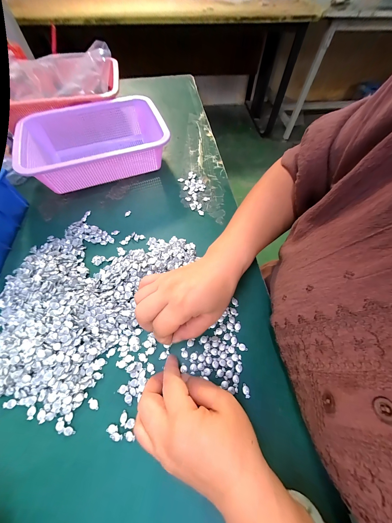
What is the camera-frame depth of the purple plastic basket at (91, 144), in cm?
39.6
